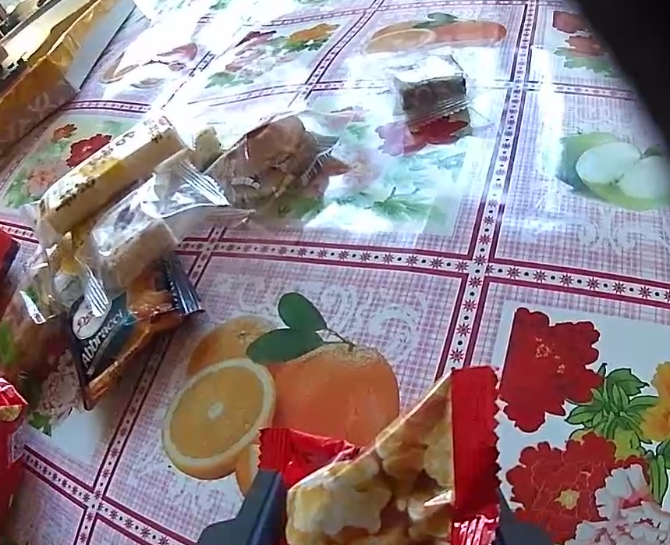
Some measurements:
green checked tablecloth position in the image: Not in view
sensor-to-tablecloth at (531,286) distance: 150mm
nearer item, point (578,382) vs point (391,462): Point (391,462)
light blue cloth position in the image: Not in the image
